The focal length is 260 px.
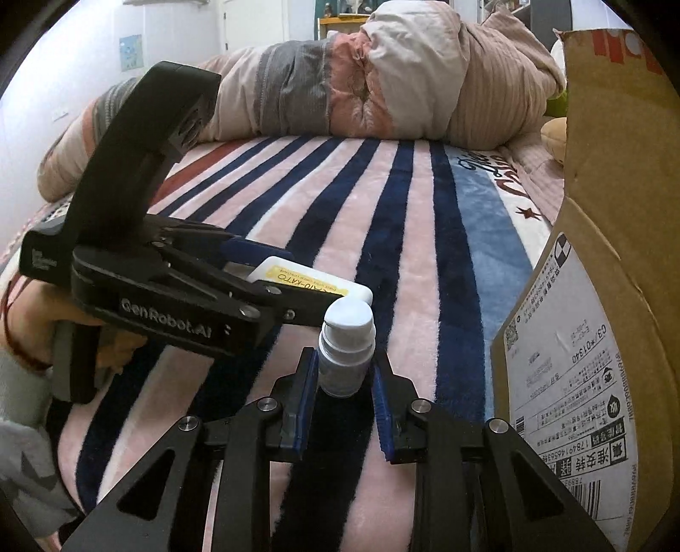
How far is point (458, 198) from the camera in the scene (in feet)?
0.933

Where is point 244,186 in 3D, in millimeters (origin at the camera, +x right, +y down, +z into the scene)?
(-126, -137, 312)

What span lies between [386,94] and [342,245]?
1.184 ft

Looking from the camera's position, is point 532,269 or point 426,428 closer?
point 426,428

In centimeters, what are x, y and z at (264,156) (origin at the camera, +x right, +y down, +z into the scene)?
(-13.3, -23.7, 40.7)

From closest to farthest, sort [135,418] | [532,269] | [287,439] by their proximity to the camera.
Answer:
[287,439] < [135,418] < [532,269]

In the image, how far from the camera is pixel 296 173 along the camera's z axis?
335 millimetres

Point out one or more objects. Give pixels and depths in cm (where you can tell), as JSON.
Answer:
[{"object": "case", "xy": [315, 285]}, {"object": "rolled duvet", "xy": [361, 85], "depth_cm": 38.6}, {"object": "small white pump bottle", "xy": [347, 353], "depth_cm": 10.2}, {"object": "open cardboard box", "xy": [595, 297]}]

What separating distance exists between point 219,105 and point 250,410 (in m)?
0.583

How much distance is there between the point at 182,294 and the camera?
0.259ft

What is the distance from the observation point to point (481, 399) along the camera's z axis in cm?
12.5

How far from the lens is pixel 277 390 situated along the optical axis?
0.089 metres

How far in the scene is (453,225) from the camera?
0.791 feet

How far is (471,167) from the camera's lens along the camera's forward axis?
0.373 metres

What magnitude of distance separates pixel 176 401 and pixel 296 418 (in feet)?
0.325

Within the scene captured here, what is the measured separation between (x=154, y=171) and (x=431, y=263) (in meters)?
0.195

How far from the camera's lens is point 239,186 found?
1.029ft

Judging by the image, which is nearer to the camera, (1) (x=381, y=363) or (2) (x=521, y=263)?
(1) (x=381, y=363)
